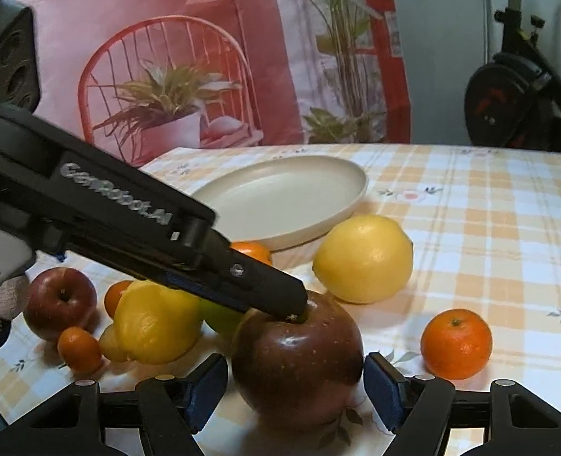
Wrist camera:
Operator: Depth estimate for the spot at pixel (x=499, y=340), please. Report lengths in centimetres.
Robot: 17.9cm from the camera.
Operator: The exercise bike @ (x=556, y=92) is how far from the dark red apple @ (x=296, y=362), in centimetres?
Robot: Just about 129.2cm.
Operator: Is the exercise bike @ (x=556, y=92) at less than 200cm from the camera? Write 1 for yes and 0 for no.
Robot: 1
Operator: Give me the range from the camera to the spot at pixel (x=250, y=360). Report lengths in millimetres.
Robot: 126mm from the camera.
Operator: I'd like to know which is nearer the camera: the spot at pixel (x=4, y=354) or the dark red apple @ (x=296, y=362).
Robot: The dark red apple @ (x=296, y=362) is closest.
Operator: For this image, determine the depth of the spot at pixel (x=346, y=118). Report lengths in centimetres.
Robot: 100.7cm from the camera.
